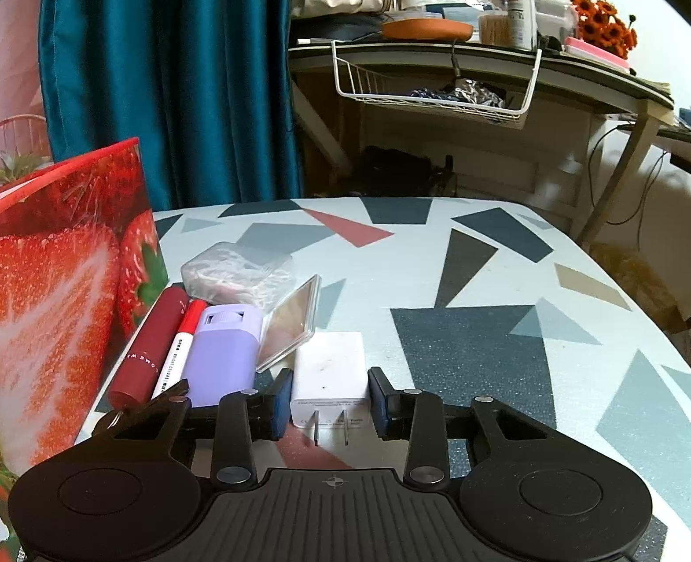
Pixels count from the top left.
(1) Based on this photo, what's the distance between the red marker near column 181, row 346 and point column 74, row 225 (cm)?
Solution: Straight-line distance, the red marker near column 181, row 346 to point column 74, row 225: 10.0cm.
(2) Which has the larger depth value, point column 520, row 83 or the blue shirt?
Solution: I can't spot any blue shirt.
(3) Locate the purple case with one point.
Solution: column 226, row 355
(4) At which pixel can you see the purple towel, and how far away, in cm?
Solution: I don't see a purple towel.
(5) How much extra depth does point column 193, row 270 have over the dark red tube near column 148, row 346 (cm)?
Solution: The distance from the camera to point column 193, row 270 exceeds that to the dark red tube near column 148, row 346 by 6.6cm.
